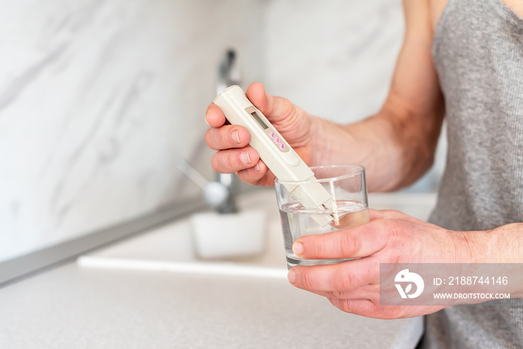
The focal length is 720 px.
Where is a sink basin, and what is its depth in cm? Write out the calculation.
Pixel: (266, 262)
Endpoints: (84, 265), (433, 202)
Size in pixels = sqrt((433 - 84)**2 + (265 - 202)**2) = 355 px
Actual size ~ 51.7 cm
Depth = focal length * actual size / size in pixels = 720 * 51.7 / 355 = 104.9 cm
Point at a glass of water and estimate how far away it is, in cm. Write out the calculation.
Pixel: (312, 218)
Endpoints: (284, 240), (364, 171)
Size in pixels = sqrt((364 - 284)**2 + (240 - 171)**2) = 106 px
Actual size ~ 8.7 cm
Depth = focal length * actual size / size in pixels = 720 * 8.7 / 106 = 59.1 cm
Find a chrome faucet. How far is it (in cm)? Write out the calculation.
Pixel: (222, 84)
Endpoints: (228, 50), (228, 211)
Size in pixels = 211 - 50 = 161 px
Actual size ~ 25.2 cm
Depth = focal length * actual size / size in pixels = 720 * 25.2 / 161 = 112.7 cm
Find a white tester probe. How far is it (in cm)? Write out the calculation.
Pixel: (275, 151)
Endpoints: (224, 91), (332, 220)
Size in pixels = sqrt((332 - 224)**2 + (220 - 91)**2) = 168 px
Actual size ~ 14.7 cm
Depth = focal length * actual size / size in pixels = 720 * 14.7 / 168 = 63.0 cm
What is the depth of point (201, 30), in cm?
128.7
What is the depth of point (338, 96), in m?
1.478
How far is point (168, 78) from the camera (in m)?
1.176
